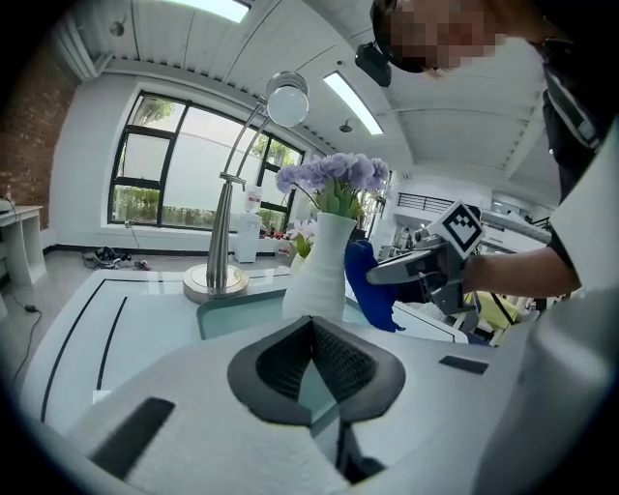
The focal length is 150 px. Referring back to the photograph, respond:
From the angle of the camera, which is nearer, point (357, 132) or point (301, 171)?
point (301, 171)

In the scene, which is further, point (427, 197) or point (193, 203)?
point (427, 197)

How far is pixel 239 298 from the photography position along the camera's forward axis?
0.877 feet

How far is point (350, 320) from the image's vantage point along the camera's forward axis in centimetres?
30.3

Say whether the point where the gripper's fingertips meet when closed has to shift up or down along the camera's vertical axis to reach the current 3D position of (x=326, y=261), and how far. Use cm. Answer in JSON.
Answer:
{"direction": "up", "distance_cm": 3.1}

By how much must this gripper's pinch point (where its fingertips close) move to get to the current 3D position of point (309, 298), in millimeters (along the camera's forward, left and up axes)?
(95, 7, -23)

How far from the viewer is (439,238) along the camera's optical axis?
0.170 metres

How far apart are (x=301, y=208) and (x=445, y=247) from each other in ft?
10.434

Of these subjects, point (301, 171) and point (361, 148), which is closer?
point (301, 171)

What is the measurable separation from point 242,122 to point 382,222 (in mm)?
3971

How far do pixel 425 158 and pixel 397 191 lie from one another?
591.2 centimetres

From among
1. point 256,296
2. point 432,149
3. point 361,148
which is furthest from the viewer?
point 361,148

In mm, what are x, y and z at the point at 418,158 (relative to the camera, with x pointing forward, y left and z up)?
(2477, -2381, 1929)

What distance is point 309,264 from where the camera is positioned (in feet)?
0.699

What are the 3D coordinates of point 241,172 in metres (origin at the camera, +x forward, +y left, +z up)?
(2.557, 1.346, 1.451)

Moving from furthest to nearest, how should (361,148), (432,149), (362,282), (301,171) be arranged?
(361,148), (432,149), (362,282), (301,171)

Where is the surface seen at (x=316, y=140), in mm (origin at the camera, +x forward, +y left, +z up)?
(2933, -165, 2425)

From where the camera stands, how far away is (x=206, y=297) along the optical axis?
0.238m

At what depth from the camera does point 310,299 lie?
20.5 centimetres

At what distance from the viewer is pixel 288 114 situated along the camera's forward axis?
0.452 ft

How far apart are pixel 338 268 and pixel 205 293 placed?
0.818 ft

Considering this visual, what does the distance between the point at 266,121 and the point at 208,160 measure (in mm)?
2873

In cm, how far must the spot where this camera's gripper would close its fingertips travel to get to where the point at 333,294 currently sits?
10.5

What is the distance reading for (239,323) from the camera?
8.64 inches

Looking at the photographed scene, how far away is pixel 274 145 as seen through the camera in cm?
277.6

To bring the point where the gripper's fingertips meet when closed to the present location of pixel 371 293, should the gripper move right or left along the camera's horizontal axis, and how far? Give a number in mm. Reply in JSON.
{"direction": "right", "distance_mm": 87}

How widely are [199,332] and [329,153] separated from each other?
13.160 ft
